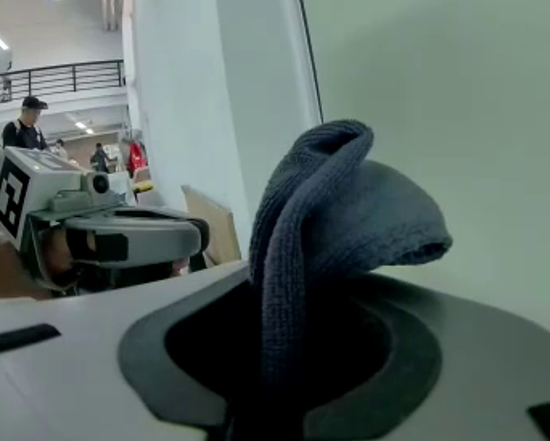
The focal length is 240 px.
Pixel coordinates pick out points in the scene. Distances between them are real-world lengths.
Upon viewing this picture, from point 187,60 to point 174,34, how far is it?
0.723ft

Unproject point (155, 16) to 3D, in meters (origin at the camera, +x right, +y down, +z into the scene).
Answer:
(-0.677, -1.026, 0.919)

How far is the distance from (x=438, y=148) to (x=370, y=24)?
27.1cm

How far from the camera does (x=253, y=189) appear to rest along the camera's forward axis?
0.511 meters

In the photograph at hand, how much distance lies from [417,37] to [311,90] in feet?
0.933

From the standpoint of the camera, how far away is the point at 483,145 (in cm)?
28.2

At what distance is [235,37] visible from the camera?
41.1 centimetres

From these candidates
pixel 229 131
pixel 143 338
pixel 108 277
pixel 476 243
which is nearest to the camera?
pixel 143 338

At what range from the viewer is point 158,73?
104.6 cm

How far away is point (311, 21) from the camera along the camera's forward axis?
0.444 m

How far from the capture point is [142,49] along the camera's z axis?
144.7 cm

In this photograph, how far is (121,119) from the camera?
545.5 cm

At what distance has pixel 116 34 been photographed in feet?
15.966

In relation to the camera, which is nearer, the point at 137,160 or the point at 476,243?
the point at 476,243

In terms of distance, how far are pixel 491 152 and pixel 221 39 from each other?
1.763 ft

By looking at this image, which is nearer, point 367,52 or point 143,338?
point 143,338

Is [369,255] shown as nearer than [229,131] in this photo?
Yes

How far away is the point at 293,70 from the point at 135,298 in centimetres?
58.0

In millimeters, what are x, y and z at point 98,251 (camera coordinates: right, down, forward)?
(-125, 29, 161)

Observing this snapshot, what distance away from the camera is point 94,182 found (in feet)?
0.629

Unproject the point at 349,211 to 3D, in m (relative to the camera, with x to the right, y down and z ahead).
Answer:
(0.027, -0.003, 0.088)

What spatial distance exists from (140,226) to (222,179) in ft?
1.440

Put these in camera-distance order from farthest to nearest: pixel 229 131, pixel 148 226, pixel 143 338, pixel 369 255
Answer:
pixel 229 131, pixel 148 226, pixel 369 255, pixel 143 338
